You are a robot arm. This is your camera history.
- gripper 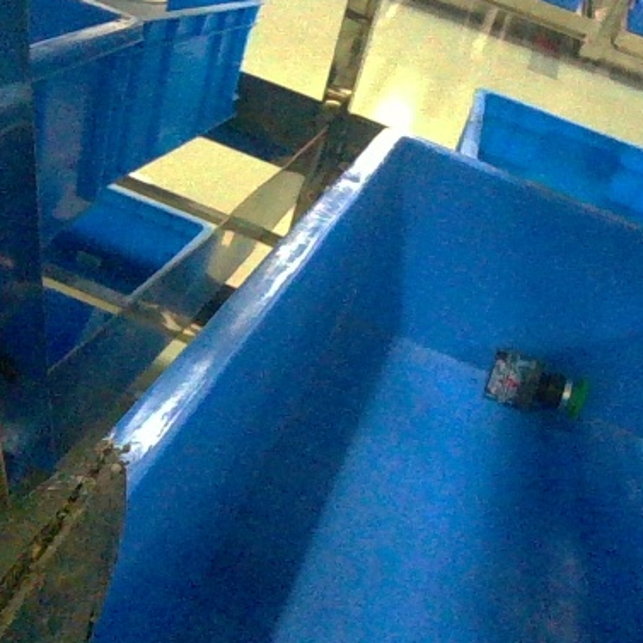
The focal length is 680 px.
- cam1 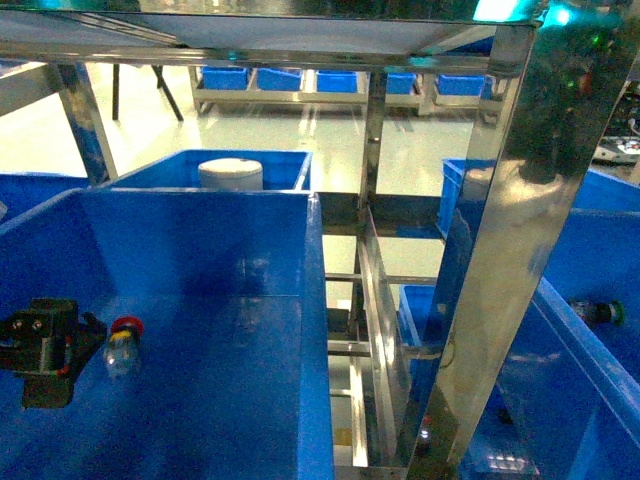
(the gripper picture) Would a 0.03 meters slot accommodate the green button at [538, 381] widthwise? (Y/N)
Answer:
N.
